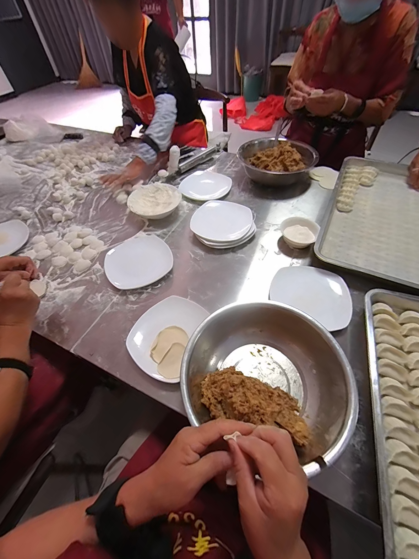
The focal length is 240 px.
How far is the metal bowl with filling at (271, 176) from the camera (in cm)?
90.1
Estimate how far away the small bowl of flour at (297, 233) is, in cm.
68.7
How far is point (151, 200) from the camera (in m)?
0.766
